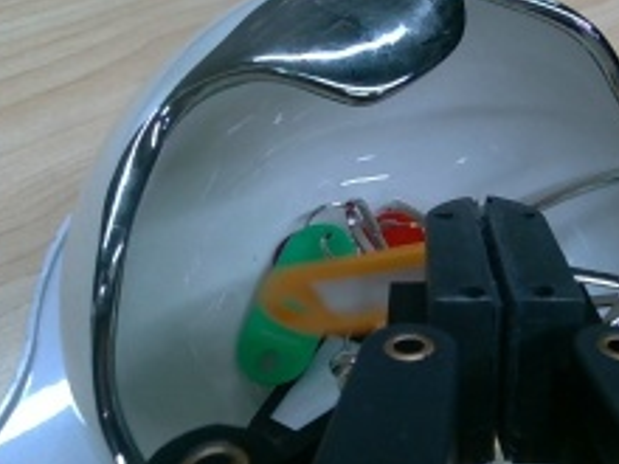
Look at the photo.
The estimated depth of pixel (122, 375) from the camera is 10.1 cm.
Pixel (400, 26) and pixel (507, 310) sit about 5.1 cm from each other.
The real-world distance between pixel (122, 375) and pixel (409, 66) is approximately 6.6 cm.
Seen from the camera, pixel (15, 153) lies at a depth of 22.2 cm.
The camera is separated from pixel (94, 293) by 9.5 cm.
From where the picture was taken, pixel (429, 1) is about 10.3 cm away.
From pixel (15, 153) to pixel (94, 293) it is 14.7 cm.
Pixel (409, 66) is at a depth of 9.8 cm.
